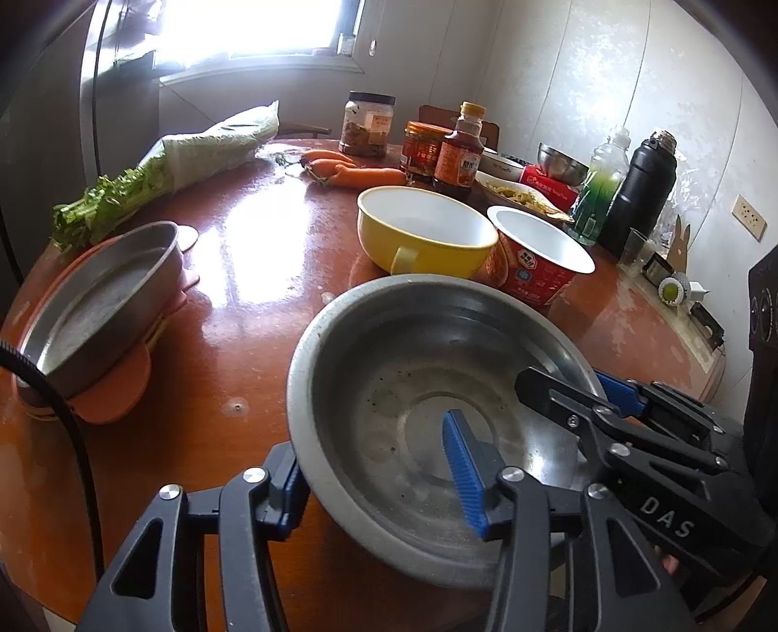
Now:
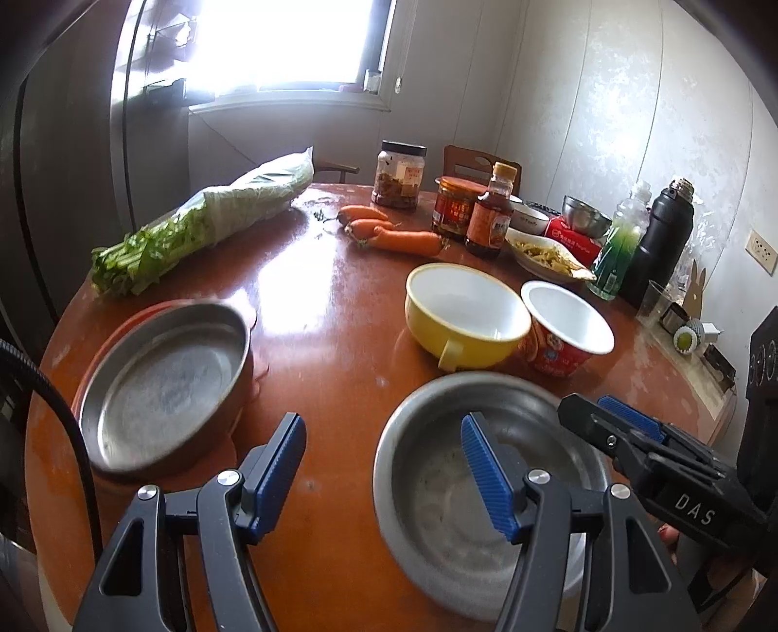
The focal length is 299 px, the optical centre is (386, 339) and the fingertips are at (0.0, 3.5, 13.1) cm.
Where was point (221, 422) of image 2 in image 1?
[132, 324]
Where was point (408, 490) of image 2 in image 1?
[347, 410]
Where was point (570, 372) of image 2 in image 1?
[547, 298]
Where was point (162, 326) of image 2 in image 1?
[105, 260]
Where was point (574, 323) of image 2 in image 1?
[549, 250]
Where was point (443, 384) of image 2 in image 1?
[389, 281]
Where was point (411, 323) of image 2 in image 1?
[362, 237]
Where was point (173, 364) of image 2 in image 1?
[111, 292]
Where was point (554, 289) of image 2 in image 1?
[525, 215]
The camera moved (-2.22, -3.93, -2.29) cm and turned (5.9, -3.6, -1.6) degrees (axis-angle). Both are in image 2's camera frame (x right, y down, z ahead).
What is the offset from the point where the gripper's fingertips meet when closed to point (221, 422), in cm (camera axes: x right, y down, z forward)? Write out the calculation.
In image 1: (132, 324)
Lens distortion: too large to triangulate
Depth: about 12.5 cm
Right of the camera: about -7.9 cm
Down from the camera: about 4.0 cm
Offset = (right, down, depth) - fingertips = (-7.9, 4.0, 12.5) - (0.0, 3.5, 13.1) = (-7.9, 0.5, -0.6) cm
Would closing now pinch that exact spot? no
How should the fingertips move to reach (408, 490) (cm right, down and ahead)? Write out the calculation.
In image 1: (347, 410)
Lens distortion: too large to triangulate
Depth: about 15.2 cm
Right of the camera: about 1.2 cm
Down from the camera: about 8.4 cm
Offset = (right, down, depth) - fingertips = (1.2, 8.4, 15.2) - (0.0, 3.5, 13.1) = (1.2, 4.9, 2.1) cm
Would closing now pinch that exact spot? no
